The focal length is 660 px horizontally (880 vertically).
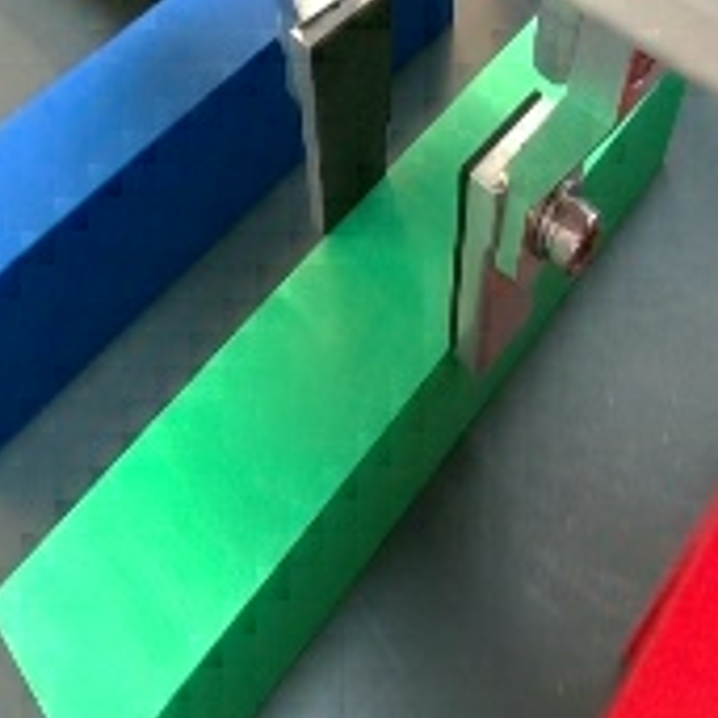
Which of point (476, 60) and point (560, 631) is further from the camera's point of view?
point (476, 60)

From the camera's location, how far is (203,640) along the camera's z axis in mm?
128

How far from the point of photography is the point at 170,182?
0.184 metres

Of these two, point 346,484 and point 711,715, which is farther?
point 346,484

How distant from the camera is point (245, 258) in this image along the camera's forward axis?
0.203 metres

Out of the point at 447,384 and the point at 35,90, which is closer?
the point at 447,384

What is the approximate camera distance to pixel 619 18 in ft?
0.227

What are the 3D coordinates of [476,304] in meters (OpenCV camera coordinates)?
(0.024, -0.008, 0.136)

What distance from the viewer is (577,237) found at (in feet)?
0.375

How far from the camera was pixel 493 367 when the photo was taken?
0.168 meters

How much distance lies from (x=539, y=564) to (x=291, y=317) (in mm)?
74

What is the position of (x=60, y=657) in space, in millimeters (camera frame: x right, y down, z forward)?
(-59, 45, 130)

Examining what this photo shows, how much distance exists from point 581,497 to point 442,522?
0.035m

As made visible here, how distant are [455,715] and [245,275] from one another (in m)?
0.112

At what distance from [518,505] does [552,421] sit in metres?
0.021

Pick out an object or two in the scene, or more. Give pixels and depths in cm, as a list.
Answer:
- green bar (317, 430): 14.5 cm

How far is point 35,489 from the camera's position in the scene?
0.174 m

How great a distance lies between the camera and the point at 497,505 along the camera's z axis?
16.1cm
